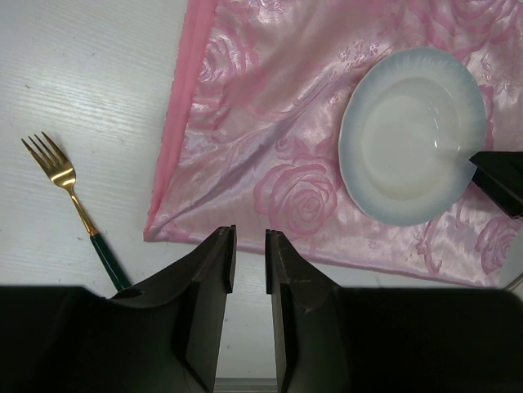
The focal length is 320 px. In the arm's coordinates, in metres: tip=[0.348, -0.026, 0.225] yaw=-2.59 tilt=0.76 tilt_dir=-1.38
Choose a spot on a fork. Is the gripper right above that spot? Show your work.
Fork: pixel (59, 168)
Going straight down, the gripper lands at: (196, 183)
Offset right in the picture ≈ -0.130 m
Offset up in the picture ≈ 0.018 m
Picture right, in the arm's axes = (cos(yaw), sin(yaw)) = (cos(-2.59), sin(-2.59)) = (-0.852, -0.524)
Picture up, in the arm's axes = (-sin(yaw), cos(yaw)) = (0.524, -0.852)
Move = offset right · picture right + offset up · picture up = -0.130 · (-0.852, -0.524) + 0.018 · (0.524, -0.852) = (0.120, 0.053) m
Goal = tip + move = (0.348, -0.026) + (0.120, 0.053) = (0.468, 0.027) m
Length of the move = √(0.120² + 0.053²) = 0.131 m
Lined up (within 0.02 m)? 0.131 ≥ 0.02, so no
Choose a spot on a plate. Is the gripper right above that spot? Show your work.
Plate: pixel (414, 124)
Going straight down, the gripper lands at: (196, 183)
Offset right in the picture ≈ 0.275 m
Offset up in the picture ≈ 0.066 m
Picture right, in the arm's axes = (cos(yaw), sin(yaw)) = (cos(-2.59), sin(-2.59)) = (-0.852, -0.524)
Picture up, in the arm's axes = (-sin(yaw), cos(yaw)) = (0.524, -0.852)
Move = offset right · picture right + offset up · picture up = 0.275 · (-0.852, -0.524) + 0.066 · (0.524, -0.852) = (-0.200, -0.200) m
Goal = tip + move = (0.348, -0.026) + (-0.200, -0.200) = (0.148, -0.226) m
Length of the move = √((-0.200)² + (-0.200)²) = 0.283 m
Lined up (within 0.02 m)? 0.283 ≥ 0.02, so no
